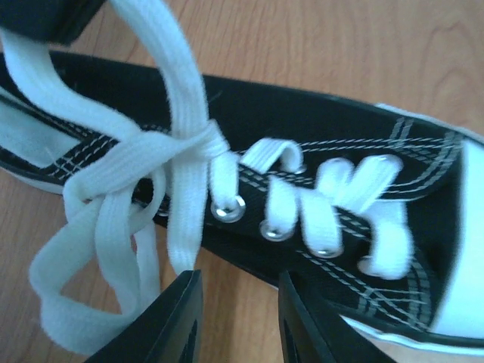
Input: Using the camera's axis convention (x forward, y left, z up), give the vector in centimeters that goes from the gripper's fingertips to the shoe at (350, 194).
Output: [-0.2, -3.4, 3.1]
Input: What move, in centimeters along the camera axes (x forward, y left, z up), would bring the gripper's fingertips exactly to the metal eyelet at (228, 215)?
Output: [-0.6, 0.4, 2.4]
